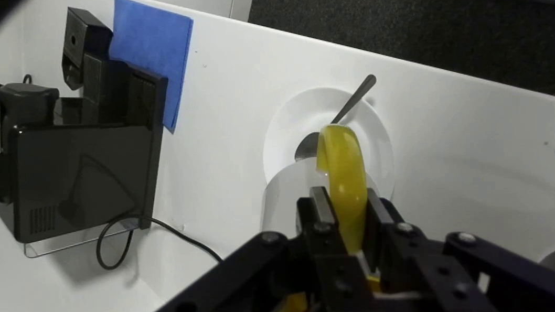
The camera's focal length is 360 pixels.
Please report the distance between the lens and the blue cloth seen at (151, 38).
652 mm.
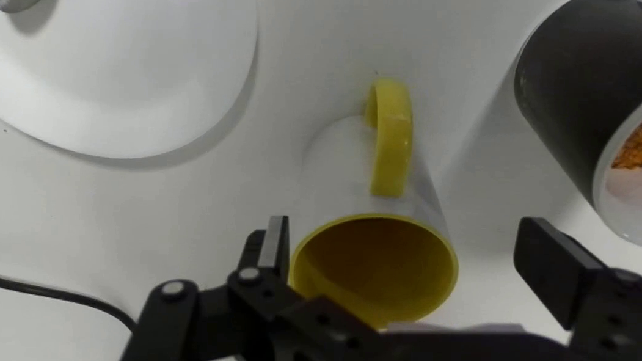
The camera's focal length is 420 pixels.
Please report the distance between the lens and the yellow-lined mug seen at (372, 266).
242 mm.
